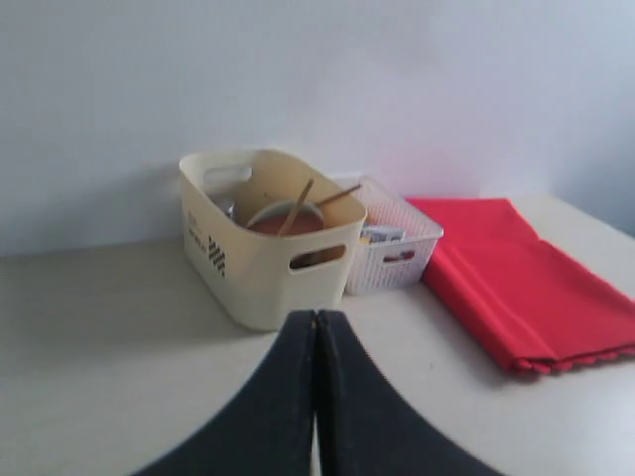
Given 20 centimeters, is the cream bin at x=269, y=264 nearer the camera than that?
no

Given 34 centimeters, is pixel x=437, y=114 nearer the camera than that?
no

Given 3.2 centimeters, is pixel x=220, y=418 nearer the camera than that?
no

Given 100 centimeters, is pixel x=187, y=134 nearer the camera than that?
yes

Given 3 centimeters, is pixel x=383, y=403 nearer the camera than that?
no

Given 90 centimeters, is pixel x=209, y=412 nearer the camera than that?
yes

